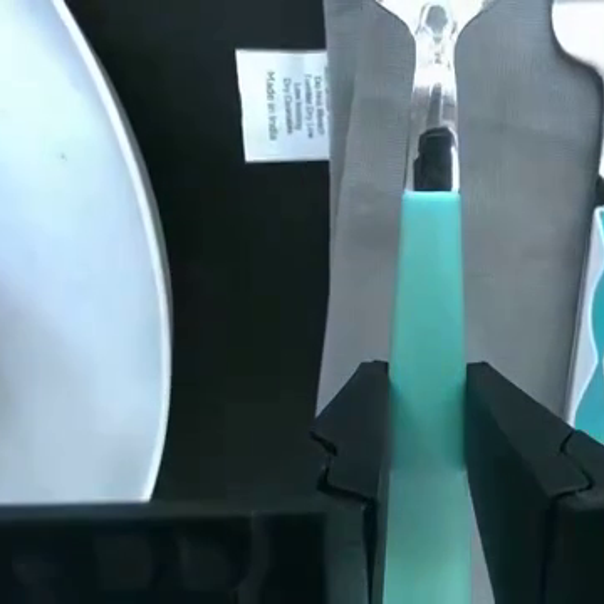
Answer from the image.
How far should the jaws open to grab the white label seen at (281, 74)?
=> Around 2 cm
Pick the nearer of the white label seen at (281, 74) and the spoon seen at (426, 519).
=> The spoon
